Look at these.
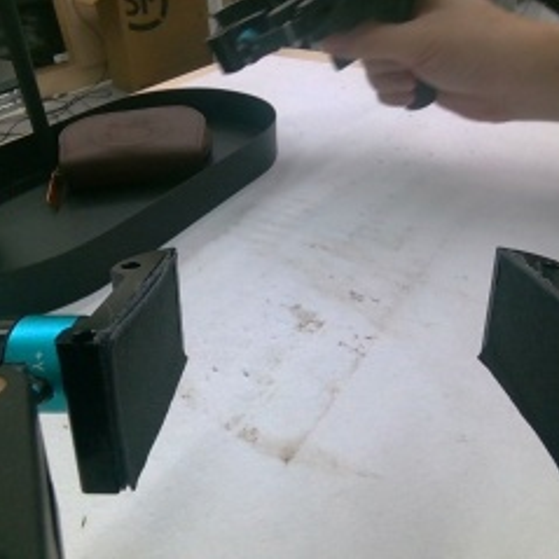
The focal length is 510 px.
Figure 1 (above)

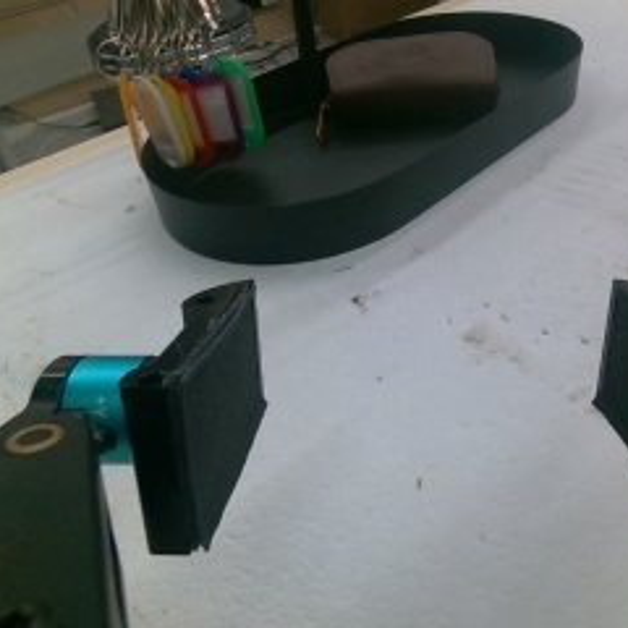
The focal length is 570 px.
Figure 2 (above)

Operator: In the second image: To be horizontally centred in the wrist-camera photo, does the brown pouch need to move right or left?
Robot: left
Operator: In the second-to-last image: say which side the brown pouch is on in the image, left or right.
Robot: left
